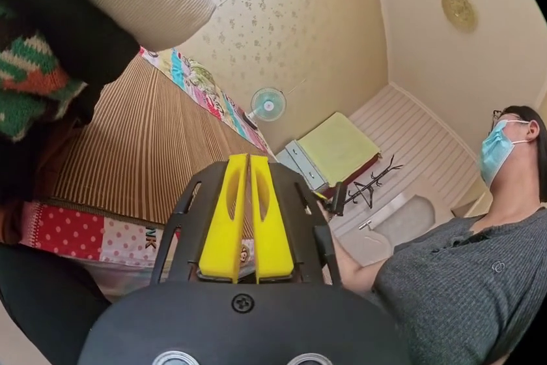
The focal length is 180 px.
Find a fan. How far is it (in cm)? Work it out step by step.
Location: (267, 105)
Endpoints: (251, 101), (280, 117)
Apparent span = sqrt((280 - 251)^2 + (117 - 101)^2) = 33 px
True span ≈ 43.8 cm
Distance = focal length * true span / apparent span = 180 * 43.8 / 33 = 238.9 cm
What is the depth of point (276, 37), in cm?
204.3
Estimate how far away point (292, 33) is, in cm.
205.7
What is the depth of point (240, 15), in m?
1.701
